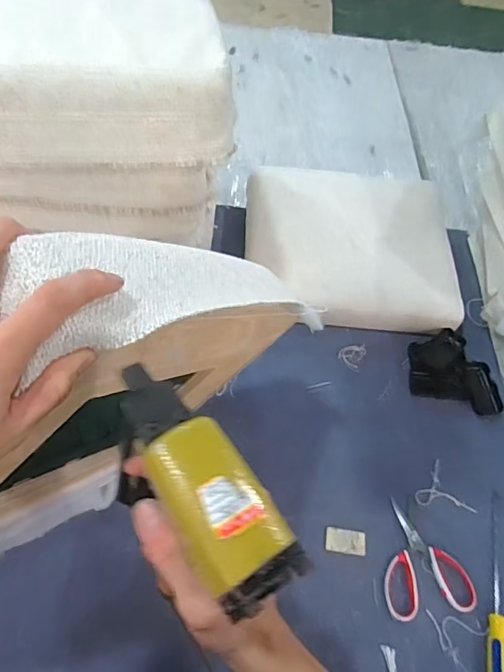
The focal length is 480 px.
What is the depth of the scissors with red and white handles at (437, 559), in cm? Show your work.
Edges: (393, 499), (393, 619)
True span ≈ 18.8 cm
Span in pixels = 619 - 499 = 120 px
Distance from the camera = focal length × true span / span in pixels = 480 × 18.8 / 120 = 75.2 cm
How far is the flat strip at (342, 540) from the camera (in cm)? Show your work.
Edges: (325, 538), (366, 545)
True span ≈ 6.7 cm
Span in pixels = √((366 - 325)² + (545 - 538)²) = 42 px
Distance from the camera = focal length × true span / span in pixels = 480 × 6.7 / 42 = 76.6 cm
